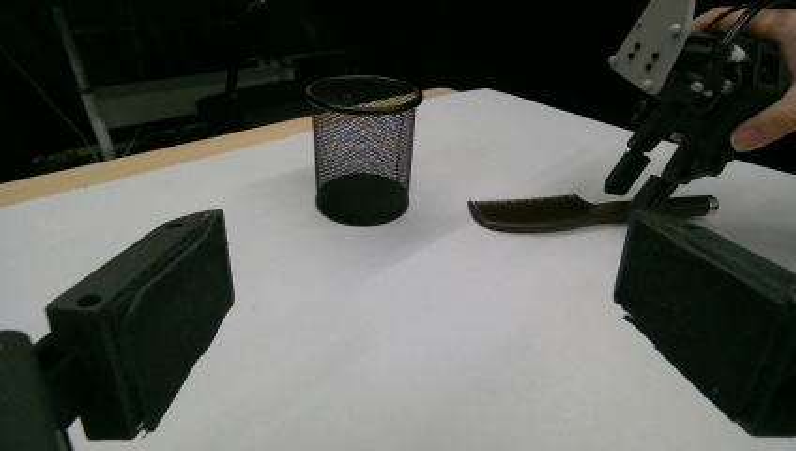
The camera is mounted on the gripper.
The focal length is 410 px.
**Question:** Report the vector from the camera to the comb as three numbers in inches, with axes x right, y down, z forward.
**Answer:** 5.4, -0.4, 14.0

**Question:** Please state where the cup is relative to the camera as three numbers (x, y, z) in inches, using axes x right, y down, z forward.
**Answer:** -1.2, -2.0, 11.9

